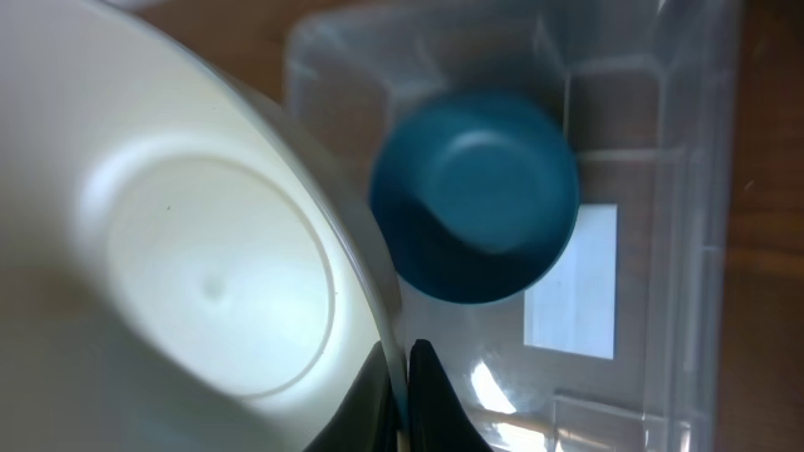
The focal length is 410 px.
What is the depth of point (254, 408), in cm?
15.2
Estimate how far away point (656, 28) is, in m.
0.304
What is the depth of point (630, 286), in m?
0.317
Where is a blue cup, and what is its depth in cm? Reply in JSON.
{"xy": [475, 199], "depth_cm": 35.4}
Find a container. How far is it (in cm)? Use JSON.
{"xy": [621, 63], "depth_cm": 31.3}
